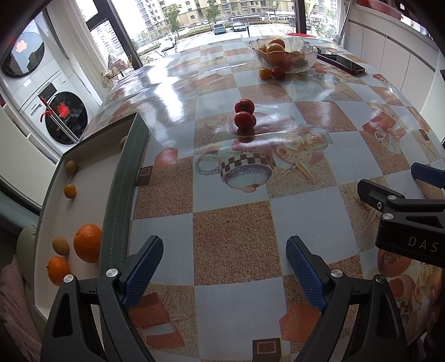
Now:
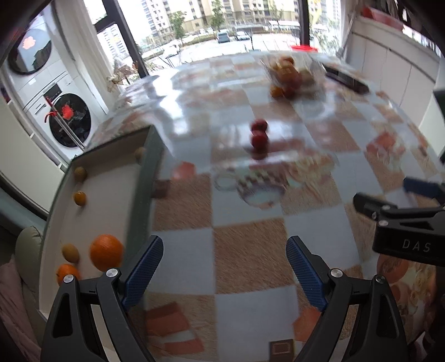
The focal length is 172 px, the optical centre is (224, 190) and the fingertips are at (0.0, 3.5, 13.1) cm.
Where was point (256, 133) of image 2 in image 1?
[241, 113]
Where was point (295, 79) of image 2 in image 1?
[285, 60]
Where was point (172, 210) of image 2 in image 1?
[154, 197]
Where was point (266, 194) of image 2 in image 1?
[251, 176]
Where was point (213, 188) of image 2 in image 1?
[195, 171]
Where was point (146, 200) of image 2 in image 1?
[130, 189]
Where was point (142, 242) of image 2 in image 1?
[124, 231]
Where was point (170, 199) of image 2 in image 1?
[153, 186]
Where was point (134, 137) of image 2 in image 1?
[120, 126]
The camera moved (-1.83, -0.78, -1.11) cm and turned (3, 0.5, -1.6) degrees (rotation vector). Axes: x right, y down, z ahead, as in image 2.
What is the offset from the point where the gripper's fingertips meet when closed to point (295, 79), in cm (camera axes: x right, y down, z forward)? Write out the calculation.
In image 1: (285, 60)
Lens distortion: significant, but it mostly cancels in the depth
With the camera's turn undone = (285, 60) rotated by (-3, -0.5, 1.6) degrees = (284, 76)
Disparity in x = 284 - 295 = -11 px
Pixels from centre = 284 - 224 = 60 px
Depth = (focal length * move right - pixels from centre * move ahead) / disparity = (172 * (-1.83) - 60 * (-1.11)) / (-11) = (-314.76 - (-66.6)) / (-11) = -248.16 / (-11) = 22.6 cm
Right of the camera ≈ 12.0 cm
Down from the camera ≈ -18.6 cm
From the fingertips = (right, down, depth) - fingertips = (12.0, -18.6, 22.6) - (0.0, 3.5, 13.1) = (12.0, -22.1, 9.5) cm
Between the fingers? no
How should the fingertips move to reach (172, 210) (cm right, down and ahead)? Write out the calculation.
In image 1: (154, 197)
Lens distortion: too large to triangulate
Estimated depth ≈ 17.4 cm
Right of the camera ≈ -5.4 cm
Down from the camera ≈ 2.1 cm
From the fingertips = (right, down, depth) - fingertips = (-5.4, 2.1, 17.4) - (0.0, 3.5, 13.1) = (-5.4, -1.4, 4.3) cm
Between the fingers? no
